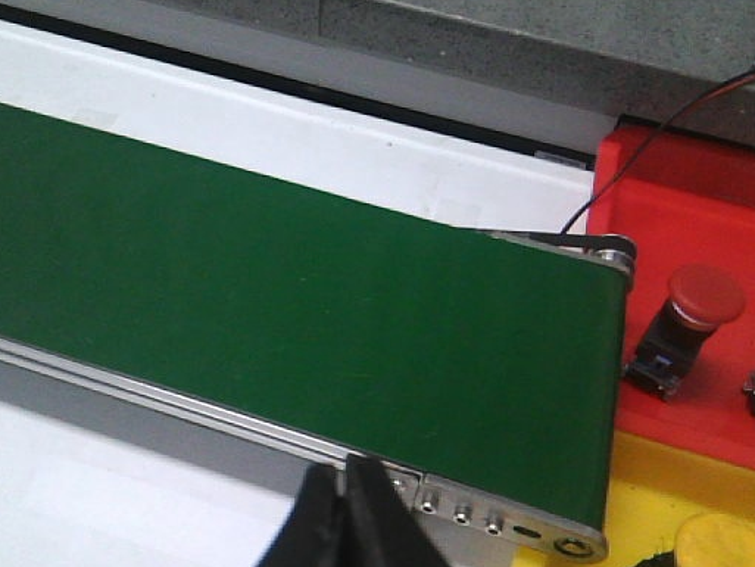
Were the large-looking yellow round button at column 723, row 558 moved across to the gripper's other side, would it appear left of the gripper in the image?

yes

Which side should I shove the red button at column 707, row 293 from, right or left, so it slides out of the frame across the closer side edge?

left

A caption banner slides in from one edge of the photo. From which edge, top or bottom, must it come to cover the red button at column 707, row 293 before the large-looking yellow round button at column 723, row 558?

top

